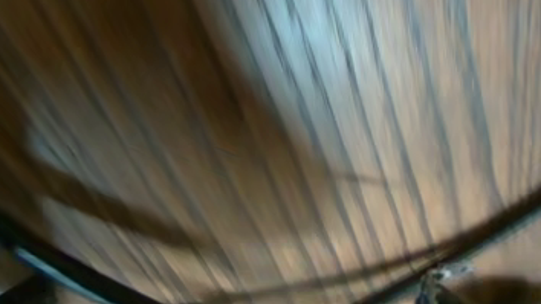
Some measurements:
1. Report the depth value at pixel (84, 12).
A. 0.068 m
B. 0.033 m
A. 0.068 m
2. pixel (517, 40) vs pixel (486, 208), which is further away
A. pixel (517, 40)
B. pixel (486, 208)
B. pixel (486, 208)
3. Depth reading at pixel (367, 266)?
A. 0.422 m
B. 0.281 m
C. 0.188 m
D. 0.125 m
D. 0.125 m
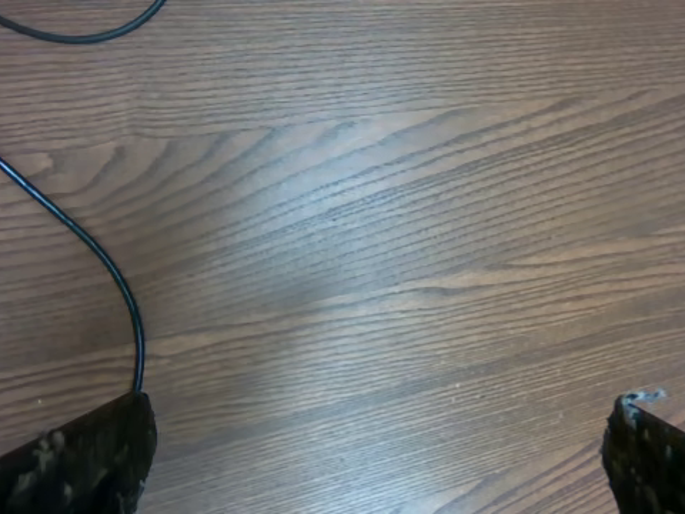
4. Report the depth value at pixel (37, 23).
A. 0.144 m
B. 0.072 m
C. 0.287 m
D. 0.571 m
C. 0.287 m
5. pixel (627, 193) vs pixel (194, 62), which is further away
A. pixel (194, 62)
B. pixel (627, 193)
B. pixel (627, 193)
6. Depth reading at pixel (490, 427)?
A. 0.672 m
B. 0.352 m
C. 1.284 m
B. 0.352 m
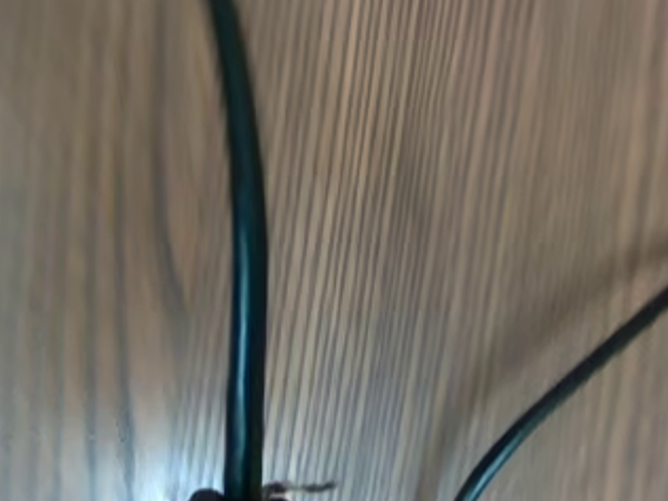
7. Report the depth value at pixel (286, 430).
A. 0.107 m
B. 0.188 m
B. 0.188 m
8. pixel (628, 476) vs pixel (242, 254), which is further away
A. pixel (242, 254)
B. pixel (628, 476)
B. pixel (628, 476)
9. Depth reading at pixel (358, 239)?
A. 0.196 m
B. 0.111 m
A. 0.196 m
